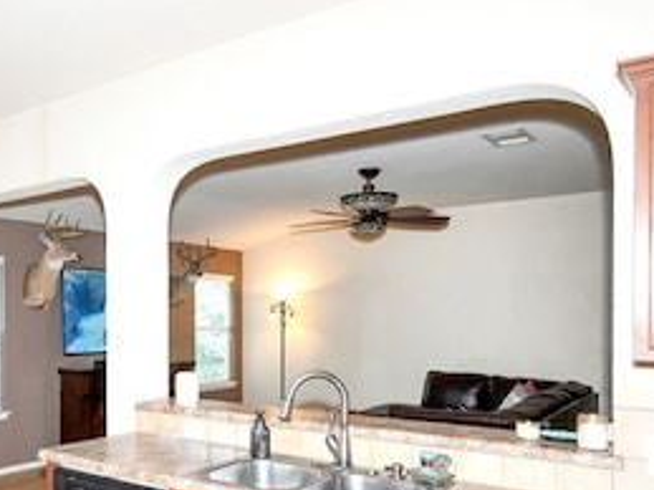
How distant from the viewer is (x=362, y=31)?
2.89 meters

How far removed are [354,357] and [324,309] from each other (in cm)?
68

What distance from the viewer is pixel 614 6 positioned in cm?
254

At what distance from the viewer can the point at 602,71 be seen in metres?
2.52

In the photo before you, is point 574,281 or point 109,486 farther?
point 574,281

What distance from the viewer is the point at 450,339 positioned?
779 centimetres

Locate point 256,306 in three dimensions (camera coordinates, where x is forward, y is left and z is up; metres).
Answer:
(8.93, 0.96, -0.82)

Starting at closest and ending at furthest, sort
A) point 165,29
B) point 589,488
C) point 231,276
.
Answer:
point 589,488 → point 165,29 → point 231,276

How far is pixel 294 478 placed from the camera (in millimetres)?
2704

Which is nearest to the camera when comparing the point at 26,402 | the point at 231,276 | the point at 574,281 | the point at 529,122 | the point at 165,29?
the point at 165,29

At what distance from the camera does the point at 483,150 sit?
18.2 feet

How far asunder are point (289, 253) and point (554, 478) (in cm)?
646

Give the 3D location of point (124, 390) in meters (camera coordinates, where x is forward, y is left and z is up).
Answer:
(3.33, 1.04, -0.75)

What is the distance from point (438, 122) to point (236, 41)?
6.01ft

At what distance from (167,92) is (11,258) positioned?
3645 millimetres

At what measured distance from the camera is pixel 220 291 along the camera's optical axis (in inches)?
348

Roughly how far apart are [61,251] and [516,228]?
14.9 feet

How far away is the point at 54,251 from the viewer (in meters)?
5.66

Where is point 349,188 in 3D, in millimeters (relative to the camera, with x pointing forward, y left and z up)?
(6552, -133, 489)

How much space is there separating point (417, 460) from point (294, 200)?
4.64m

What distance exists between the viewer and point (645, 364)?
7.90 feet

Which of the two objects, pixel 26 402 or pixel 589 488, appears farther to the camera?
pixel 26 402

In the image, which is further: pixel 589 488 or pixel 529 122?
pixel 529 122
